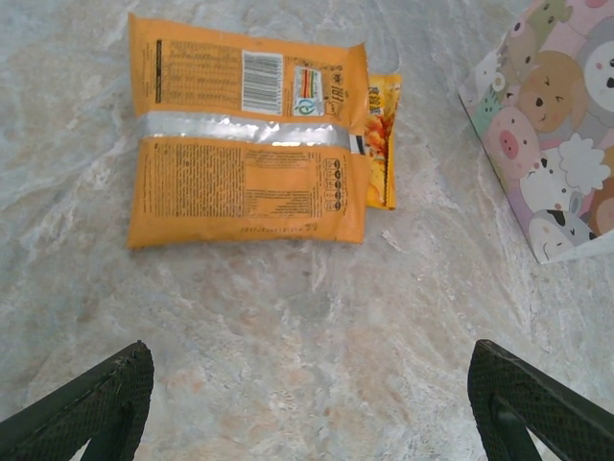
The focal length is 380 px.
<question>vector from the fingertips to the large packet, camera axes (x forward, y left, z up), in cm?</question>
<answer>[16.2, 4.3, 9.3]</answer>
